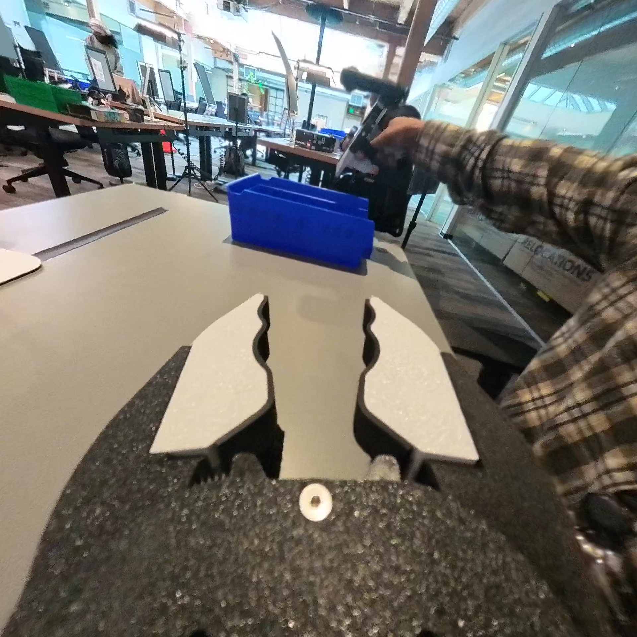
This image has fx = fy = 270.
[request] What's the z-distance of the spot at pixel (611, 234) from the camera in inches?
[reply] It's 13.8 inches away.
[request] Please tell me the depth of the spot at pixel (567, 480) as seen from the camera. Use inches.
[reply] 10.5 inches, roughly.
[request] Give me the depth of the spot at pixel (83, 318). Use inches.
[reply] It's roughly 11.5 inches from the lens.
